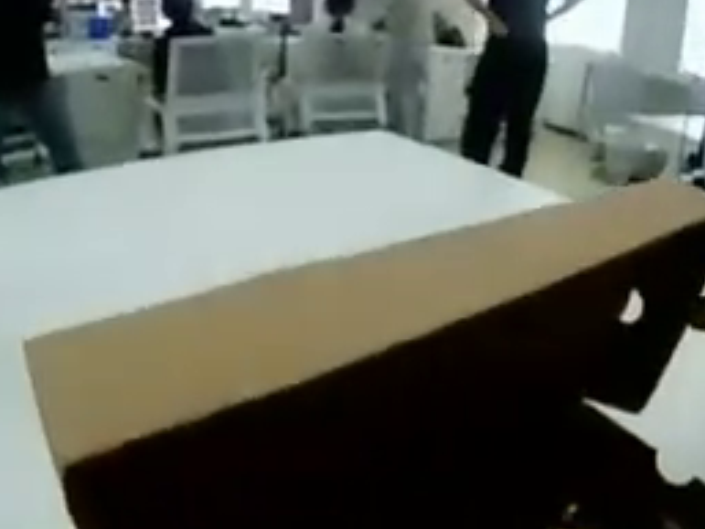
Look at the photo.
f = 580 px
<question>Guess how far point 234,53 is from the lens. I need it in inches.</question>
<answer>Along the camera's viewing axis, point 234,53 is 98.7 inches out.</answer>
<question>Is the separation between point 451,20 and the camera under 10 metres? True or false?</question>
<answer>true</answer>
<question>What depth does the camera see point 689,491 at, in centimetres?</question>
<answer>In this image, the depth of point 689,491 is roughly 28.0 centimetres.</answer>
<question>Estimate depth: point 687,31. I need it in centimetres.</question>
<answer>Along the camera's viewing axis, point 687,31 is 400.7 centimetres out.</answer>
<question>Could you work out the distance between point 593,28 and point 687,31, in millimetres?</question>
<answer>The real-world distance between point 593,28 and point 687,31 is approximately 913 millimetres.</answer>
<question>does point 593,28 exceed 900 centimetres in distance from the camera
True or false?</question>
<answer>false</answer>
